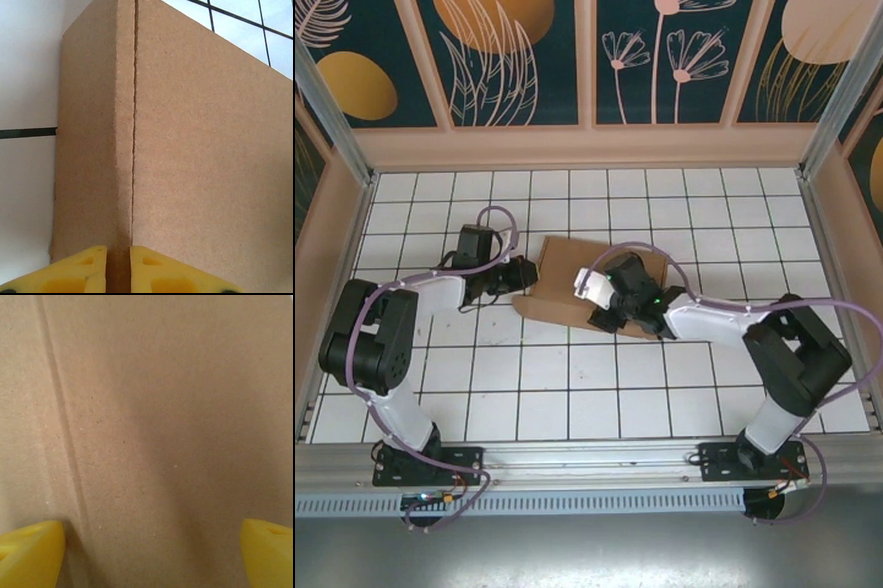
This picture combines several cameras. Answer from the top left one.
**Question:** How much higher or lower than the tool line is the box at pixel (x=206, y=129), as seen by the wrist camera?
1: down 28 mm
2: up 28 mm
**Answer:** 2

**Question:** How far must I translate sideways so my jaws align with the box at pixel (x=206, y=129)?
1: left 41 mm
2: right 41 mm
**Answer:** 2

**Question:** What depth does the camera see the box at pixel (x=206, y=129) at?
1: 61 mm
2: 29 mm
3: 128 mm
**Answer:** 3

